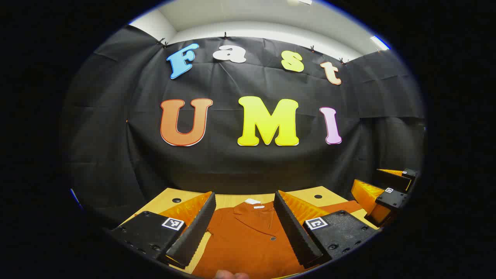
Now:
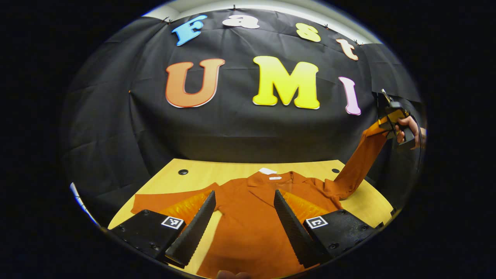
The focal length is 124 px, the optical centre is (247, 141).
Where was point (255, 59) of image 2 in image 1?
[239, 100]
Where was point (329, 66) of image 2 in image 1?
[310, 98]
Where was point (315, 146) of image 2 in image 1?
[297, 177]
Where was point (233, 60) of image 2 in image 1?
[221, 100]
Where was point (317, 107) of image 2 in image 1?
[296, 143]
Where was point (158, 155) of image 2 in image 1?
[153, 184]
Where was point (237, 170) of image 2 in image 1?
[225, 200]
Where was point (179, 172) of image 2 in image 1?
[173, 200]
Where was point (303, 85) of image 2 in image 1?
[283, 124]
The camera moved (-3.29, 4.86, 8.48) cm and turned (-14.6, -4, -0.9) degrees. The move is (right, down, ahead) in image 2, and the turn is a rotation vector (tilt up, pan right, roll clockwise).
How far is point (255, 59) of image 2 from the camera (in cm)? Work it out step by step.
Same point in image 1: (239, 100)
Lens distortion: too large to triangulate
Depth by eye ≈ 49.8 cm
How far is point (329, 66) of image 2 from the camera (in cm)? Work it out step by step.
Same point in image 1: (310, 98)
Lens distortion: too large to triangulate
Depth by eye ≈ 48.9 cm
